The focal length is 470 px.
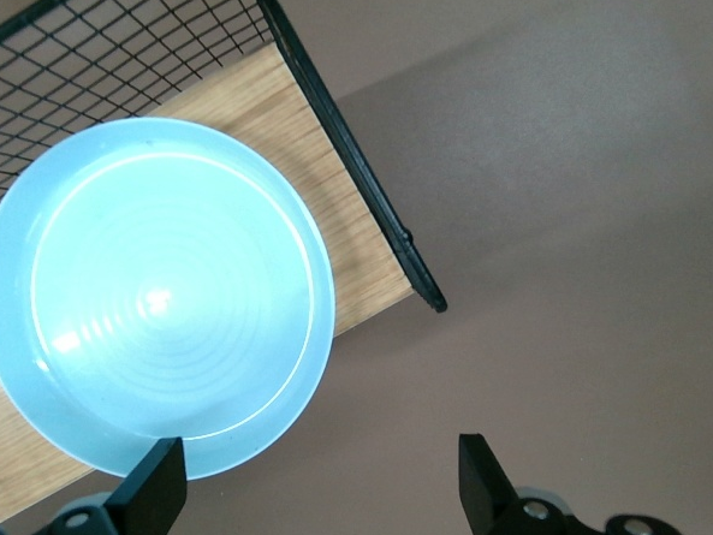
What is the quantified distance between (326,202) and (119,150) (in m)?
0.110

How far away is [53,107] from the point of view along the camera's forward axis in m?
0.409

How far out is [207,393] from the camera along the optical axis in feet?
0.820

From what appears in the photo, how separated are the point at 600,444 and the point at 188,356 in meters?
0.360

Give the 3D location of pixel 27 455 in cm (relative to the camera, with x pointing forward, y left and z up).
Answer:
(25.7, 18.6, -10.6)

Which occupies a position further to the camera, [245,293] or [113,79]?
[113,79]

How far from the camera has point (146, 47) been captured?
39.5cm

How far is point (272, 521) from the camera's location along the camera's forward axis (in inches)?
16.68

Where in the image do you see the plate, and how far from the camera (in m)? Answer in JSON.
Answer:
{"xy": [159, 291], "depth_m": 0.248}

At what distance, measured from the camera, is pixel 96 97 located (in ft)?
1.336

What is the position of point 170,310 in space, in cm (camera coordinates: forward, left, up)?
(24.8, 10.0, -2.3)

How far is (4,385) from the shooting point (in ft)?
0.764

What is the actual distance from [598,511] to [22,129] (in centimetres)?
61.5

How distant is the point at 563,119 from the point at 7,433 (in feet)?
1.470

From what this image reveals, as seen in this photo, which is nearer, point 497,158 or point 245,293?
point 245,293

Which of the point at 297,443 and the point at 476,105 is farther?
the point at 297,443

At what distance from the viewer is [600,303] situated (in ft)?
1.305

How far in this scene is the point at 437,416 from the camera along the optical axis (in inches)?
16.13
